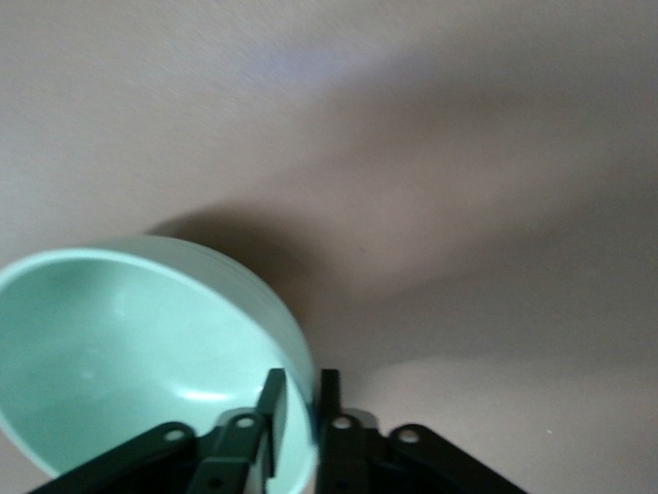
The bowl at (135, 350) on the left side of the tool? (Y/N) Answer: Y
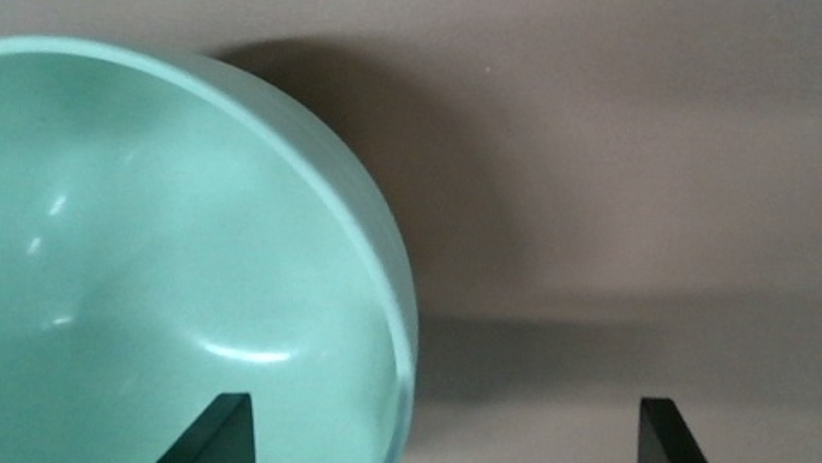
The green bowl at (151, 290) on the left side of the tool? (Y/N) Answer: Y
